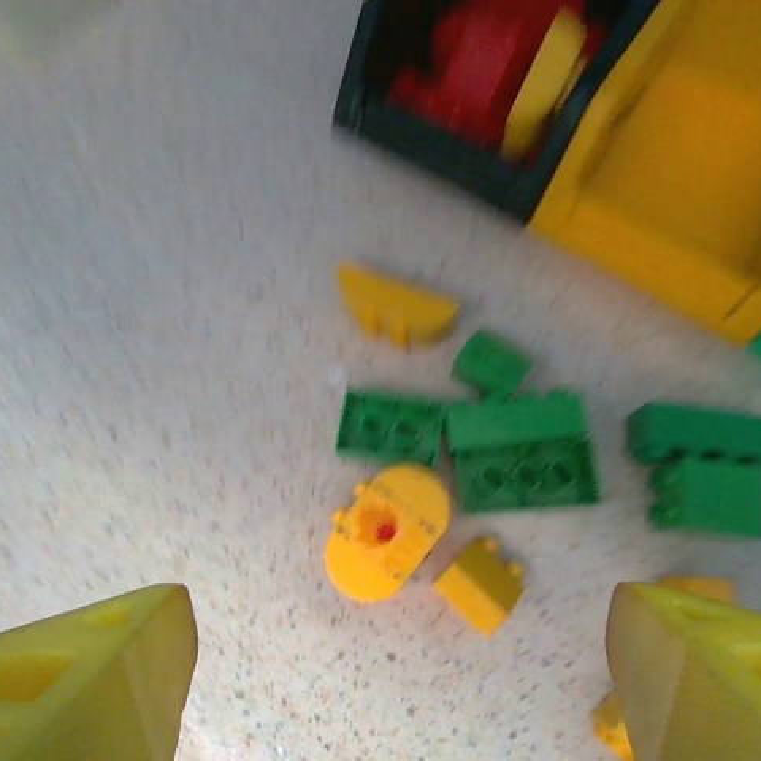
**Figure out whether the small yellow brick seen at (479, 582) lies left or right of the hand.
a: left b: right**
b

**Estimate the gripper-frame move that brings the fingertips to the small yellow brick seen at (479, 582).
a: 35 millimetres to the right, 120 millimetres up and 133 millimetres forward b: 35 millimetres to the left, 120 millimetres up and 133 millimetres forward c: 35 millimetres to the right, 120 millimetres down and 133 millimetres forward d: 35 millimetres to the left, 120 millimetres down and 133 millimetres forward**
c

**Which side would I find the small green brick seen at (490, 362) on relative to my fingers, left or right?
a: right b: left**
a

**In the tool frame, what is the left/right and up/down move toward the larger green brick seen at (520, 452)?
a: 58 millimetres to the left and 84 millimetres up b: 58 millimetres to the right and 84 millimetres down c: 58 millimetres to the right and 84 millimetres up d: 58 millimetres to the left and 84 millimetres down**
b

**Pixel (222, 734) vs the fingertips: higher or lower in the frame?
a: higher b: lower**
b

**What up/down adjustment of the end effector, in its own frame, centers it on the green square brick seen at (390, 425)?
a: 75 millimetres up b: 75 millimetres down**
b

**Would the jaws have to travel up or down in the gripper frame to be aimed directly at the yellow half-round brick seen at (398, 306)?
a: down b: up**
a

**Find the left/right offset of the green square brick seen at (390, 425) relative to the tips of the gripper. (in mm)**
3 millimetres to the left

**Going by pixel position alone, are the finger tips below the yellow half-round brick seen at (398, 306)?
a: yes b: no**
a

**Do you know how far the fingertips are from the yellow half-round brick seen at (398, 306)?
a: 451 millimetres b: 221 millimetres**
b

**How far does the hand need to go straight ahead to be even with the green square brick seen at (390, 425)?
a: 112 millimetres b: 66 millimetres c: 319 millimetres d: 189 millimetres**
d

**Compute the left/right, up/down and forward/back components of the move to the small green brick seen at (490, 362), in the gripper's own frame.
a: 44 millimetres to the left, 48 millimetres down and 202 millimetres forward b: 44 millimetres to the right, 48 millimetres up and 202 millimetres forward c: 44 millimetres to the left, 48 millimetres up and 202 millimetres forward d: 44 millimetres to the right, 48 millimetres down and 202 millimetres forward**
d

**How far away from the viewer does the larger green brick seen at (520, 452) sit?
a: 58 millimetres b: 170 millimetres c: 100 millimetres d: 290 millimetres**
d

